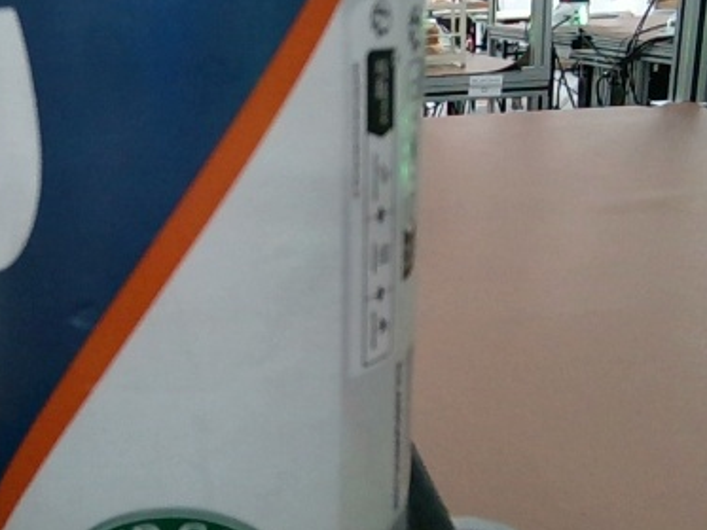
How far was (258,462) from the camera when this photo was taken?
8.7 centimetres

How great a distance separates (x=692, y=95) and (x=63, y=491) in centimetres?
128.6

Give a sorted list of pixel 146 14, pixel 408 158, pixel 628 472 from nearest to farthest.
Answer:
pixel 146 14 → pixel 408 158 → pixel 628 472

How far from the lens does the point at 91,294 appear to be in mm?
79

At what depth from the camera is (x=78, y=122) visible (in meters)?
0.074

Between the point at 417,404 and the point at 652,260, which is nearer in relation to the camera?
the point at 417,404

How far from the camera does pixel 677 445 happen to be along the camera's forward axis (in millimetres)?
340

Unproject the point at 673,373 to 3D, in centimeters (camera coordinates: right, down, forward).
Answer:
(16.1, 5.5, 40.0)

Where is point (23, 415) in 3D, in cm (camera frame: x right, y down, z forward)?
(-4.0, 1.8, 8.5)

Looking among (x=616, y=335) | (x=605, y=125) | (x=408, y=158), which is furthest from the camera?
(x=605, y=125)

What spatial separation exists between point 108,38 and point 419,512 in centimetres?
9.5

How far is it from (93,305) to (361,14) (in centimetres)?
4.4

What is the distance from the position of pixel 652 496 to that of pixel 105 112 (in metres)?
0.294

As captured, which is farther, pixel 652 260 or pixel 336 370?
pixel 652 260

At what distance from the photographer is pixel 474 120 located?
113.3cm

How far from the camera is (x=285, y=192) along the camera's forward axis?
0.080 m

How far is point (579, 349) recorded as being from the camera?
42.7 cm

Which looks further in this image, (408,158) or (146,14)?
(408,158)

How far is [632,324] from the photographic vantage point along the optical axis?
456mm

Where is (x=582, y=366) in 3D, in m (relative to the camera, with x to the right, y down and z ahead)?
(0.119, 0.053, 0.408)

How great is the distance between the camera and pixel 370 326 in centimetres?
9.2

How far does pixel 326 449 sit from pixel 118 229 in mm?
37
